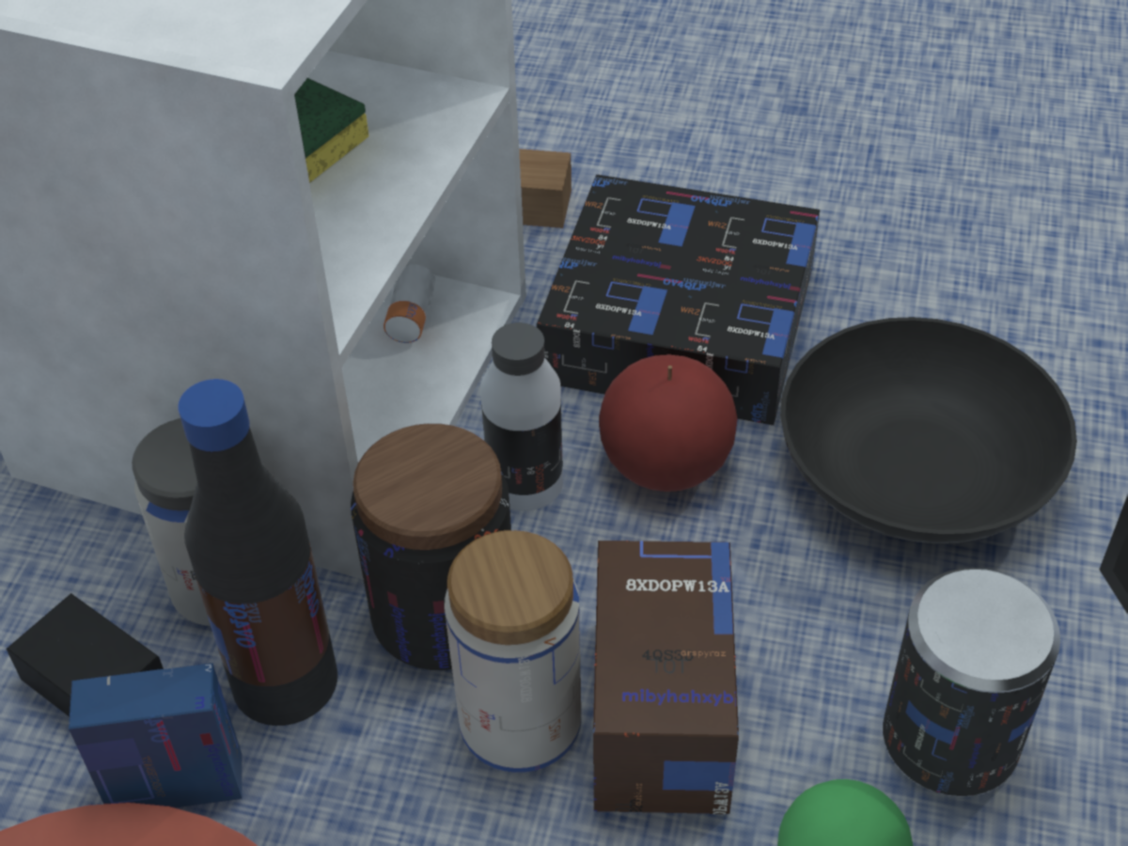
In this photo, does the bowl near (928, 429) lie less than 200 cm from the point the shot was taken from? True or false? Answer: True.
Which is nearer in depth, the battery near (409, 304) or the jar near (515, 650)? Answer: The jar.
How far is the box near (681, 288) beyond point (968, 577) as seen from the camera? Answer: About 22.7 cm.
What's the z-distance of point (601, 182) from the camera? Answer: About 111.5 cm.
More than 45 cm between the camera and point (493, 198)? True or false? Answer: True.
